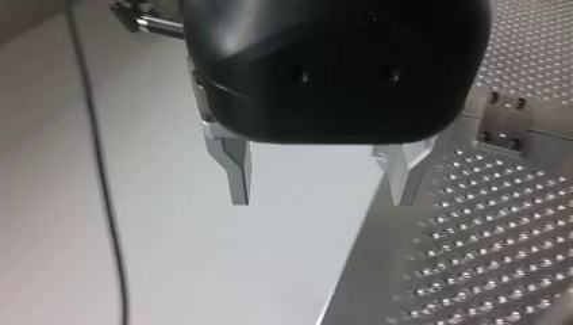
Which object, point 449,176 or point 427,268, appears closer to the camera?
point 427,268

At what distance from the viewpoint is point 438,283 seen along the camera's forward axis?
336 millimetres

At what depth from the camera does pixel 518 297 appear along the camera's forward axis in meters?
0.328

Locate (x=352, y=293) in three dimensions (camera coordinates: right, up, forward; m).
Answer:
(0.049, -0.095, 0.332)

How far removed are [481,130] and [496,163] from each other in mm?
45

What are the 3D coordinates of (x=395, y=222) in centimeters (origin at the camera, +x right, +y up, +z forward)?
(9.6, -4.4, 38.0)

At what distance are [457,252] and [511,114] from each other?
0.217m

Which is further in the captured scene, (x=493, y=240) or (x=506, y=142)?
(x=506, y=142)

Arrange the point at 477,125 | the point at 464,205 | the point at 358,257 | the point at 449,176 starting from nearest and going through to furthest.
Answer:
the point at 358,257 → the point at 464,205 → the point at 449,176 → the point at 477,125

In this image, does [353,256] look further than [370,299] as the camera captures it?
Yes

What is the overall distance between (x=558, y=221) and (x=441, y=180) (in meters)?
0.108

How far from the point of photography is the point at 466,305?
0.323m

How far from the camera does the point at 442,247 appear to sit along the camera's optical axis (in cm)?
36.1

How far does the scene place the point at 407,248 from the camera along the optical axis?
14.18 inches

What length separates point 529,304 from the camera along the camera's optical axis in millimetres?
322

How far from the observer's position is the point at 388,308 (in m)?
0.322

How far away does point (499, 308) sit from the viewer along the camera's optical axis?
320 mm

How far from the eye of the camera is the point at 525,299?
0.325 m

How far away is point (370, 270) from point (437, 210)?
0.311 feet

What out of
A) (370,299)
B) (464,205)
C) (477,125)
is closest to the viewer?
(370,299)

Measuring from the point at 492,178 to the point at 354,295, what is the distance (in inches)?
7.80

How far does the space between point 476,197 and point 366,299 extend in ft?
0.523

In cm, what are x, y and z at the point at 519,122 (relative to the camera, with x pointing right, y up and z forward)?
(26.0, 6.0, 47.0)
